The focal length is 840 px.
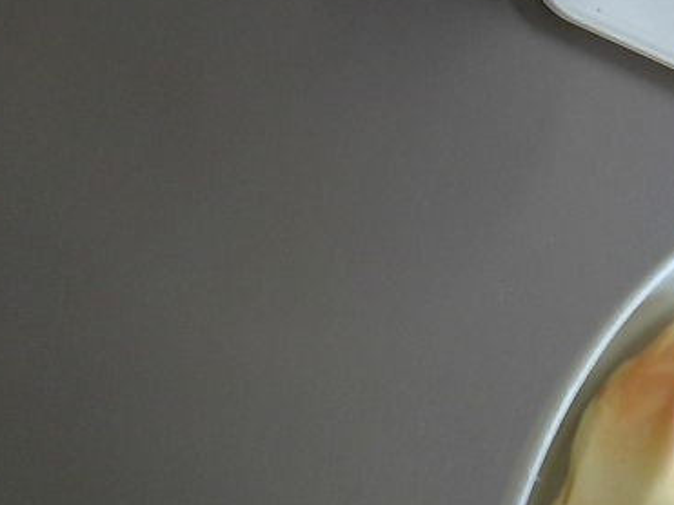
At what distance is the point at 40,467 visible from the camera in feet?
1.221

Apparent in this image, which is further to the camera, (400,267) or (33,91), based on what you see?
(400,267)

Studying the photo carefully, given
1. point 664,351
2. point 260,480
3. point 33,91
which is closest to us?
point 664,351

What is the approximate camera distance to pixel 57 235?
0.371 metres

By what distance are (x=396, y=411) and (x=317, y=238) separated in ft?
0.299

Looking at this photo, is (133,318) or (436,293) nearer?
(133,318)

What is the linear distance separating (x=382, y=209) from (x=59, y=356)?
15.6 cm

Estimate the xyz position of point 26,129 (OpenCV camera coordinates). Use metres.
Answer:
(-0.130, -0.051, 0.367)

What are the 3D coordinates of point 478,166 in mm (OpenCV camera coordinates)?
(69, -42, 407)

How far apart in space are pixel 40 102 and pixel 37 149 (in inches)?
0.79

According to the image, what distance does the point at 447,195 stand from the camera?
0.404 m

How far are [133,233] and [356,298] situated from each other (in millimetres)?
104

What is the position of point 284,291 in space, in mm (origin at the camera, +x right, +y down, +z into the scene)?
(-24, 18, 390)

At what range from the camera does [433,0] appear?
40.0 cm

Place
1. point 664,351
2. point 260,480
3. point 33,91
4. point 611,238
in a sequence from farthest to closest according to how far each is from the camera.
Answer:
point 611,238 → point 260,480 → point 33,91 → point 664,351

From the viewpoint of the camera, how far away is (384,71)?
0.396 m

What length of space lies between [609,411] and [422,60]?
0.266 metres

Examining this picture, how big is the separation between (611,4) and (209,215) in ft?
0.739

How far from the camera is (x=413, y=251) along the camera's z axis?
402mm

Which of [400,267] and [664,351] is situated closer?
[664,351]

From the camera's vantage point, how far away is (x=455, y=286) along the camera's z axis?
406 mm

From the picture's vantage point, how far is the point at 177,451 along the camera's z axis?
1.257 ft

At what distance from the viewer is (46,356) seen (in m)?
0.371
